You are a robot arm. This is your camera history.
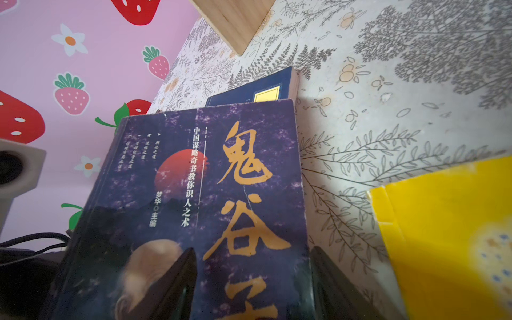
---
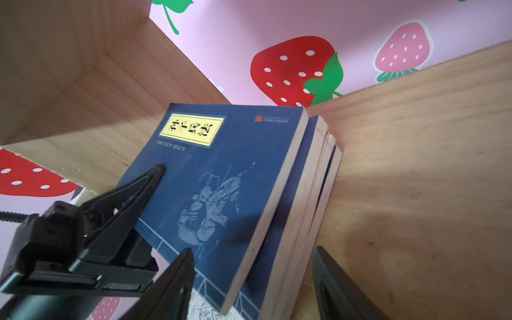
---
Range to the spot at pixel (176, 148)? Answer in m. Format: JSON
{"answer_m": 0.189}
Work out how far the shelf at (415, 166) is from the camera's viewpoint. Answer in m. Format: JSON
{"answer_m": 0.108}
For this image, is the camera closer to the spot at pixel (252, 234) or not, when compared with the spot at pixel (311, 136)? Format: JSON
{"answer": true}
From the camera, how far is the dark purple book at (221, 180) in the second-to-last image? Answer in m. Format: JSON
{"answer_m": 0.123}
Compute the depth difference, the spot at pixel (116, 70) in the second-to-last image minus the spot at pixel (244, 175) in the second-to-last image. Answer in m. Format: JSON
{"answer_m": 0.396}
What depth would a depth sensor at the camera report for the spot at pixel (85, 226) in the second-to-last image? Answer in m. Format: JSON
{"answer_m": 0.123}
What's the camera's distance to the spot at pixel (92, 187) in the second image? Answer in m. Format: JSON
{"answer_m": 0.198}
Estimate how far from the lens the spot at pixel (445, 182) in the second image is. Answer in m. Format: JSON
{"answer_m": 0.093}
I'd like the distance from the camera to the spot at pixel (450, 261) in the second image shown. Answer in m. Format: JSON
{"answer_m": 0.077}
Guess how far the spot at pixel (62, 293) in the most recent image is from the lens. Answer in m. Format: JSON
{"answer_m": 0.125}
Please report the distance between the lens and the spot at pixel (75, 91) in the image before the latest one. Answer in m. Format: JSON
{"answer_m": 0.479}
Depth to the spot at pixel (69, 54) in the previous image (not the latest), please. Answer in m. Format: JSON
{"answer_m": 0.454}
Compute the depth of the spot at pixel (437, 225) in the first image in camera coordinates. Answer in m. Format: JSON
{"answer_m": 0.075}
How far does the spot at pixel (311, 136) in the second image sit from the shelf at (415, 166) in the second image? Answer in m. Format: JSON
{"answer_m": 0.062}
